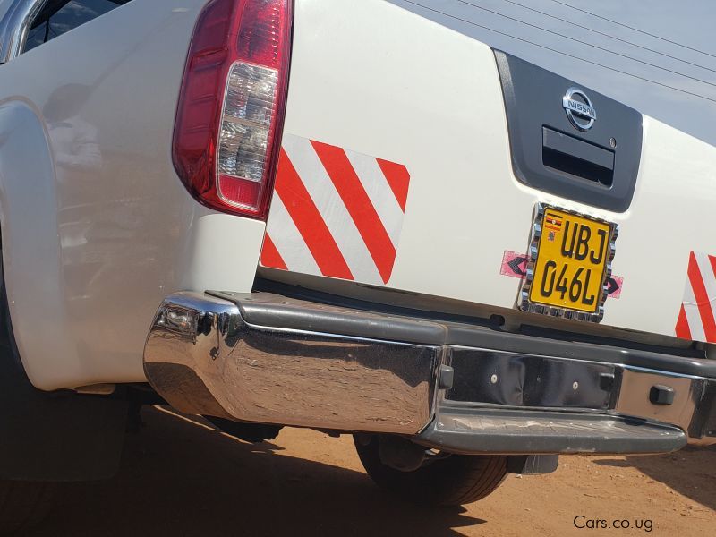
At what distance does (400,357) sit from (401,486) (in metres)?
2.12

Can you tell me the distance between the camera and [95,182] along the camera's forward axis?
201 centimetres

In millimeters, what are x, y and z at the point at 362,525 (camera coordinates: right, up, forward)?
(20, -1047, 3383)

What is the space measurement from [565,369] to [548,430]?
0.21m

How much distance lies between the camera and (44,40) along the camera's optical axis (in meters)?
2.93

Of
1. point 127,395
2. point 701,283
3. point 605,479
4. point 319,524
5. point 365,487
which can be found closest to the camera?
point 127,395

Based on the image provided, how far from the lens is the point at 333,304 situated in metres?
2.05

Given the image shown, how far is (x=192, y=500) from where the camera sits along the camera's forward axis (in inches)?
133

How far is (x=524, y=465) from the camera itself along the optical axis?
2.89m

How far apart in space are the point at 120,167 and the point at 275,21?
497mm

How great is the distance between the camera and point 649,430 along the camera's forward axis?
2.44m

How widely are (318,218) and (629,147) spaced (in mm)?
1101

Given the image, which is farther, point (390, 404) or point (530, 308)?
point (530, 308)

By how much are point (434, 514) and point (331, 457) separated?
90 cm

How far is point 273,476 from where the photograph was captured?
3934mm

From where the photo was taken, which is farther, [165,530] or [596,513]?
[596,513]

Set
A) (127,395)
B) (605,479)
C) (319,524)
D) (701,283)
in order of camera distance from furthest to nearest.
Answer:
(605,479)
(319,524)
(701,283)
(127,395)

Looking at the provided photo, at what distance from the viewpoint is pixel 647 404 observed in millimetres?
2475

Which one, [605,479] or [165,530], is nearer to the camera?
[165,530]

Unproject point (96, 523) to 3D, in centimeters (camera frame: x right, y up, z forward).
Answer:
(-93, -91, 296)

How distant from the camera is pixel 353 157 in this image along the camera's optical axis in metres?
2.02

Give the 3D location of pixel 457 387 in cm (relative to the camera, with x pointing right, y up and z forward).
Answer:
(25, -30, 208)

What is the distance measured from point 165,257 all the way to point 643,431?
4.79 feet
